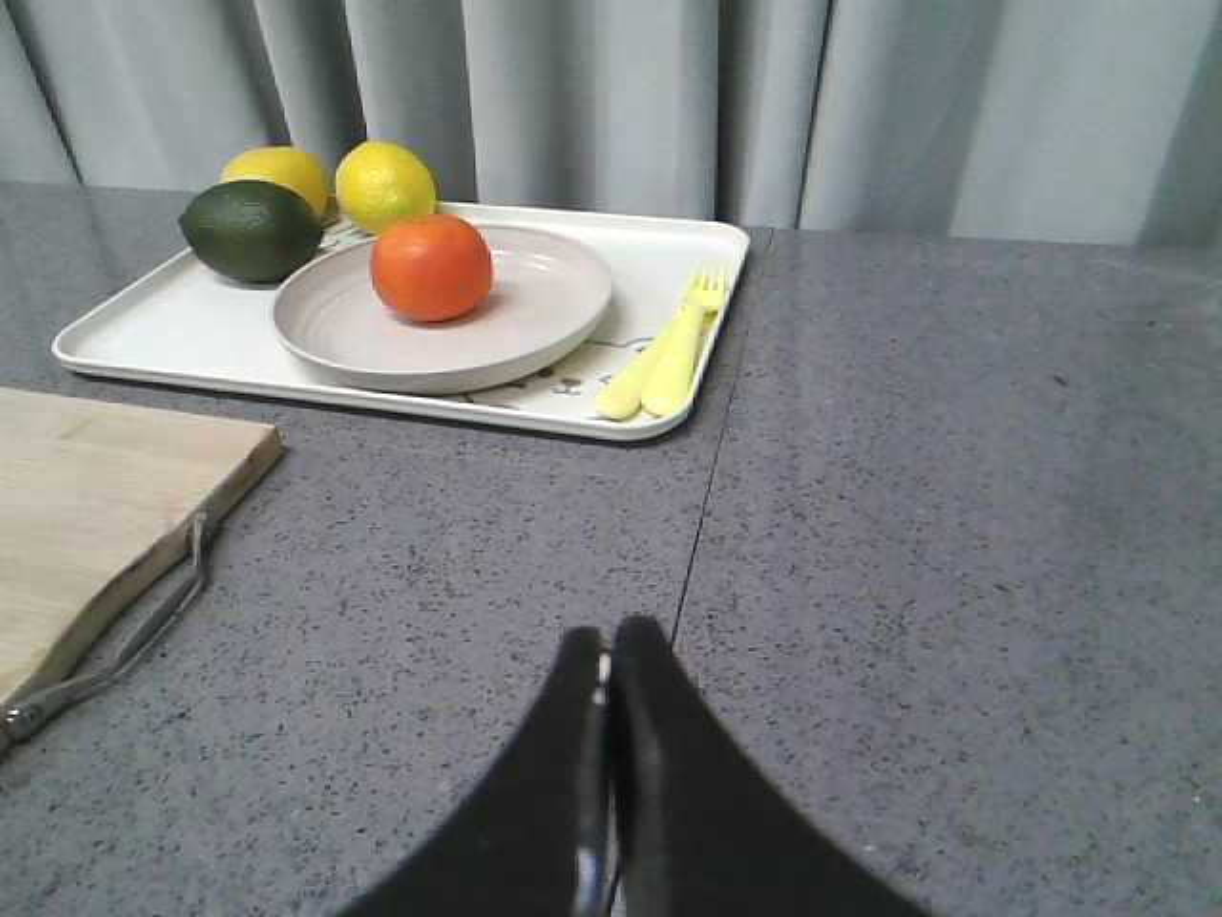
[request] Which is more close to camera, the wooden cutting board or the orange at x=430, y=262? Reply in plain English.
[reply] The wooden cutting board is nearer the lens.
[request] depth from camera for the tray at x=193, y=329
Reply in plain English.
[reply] About 57.7 cm from the camera.
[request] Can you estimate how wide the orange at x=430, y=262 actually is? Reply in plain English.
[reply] Somewhere near 6.9 cm.
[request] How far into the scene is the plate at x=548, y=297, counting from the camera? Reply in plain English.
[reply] 58.6 cm or so.
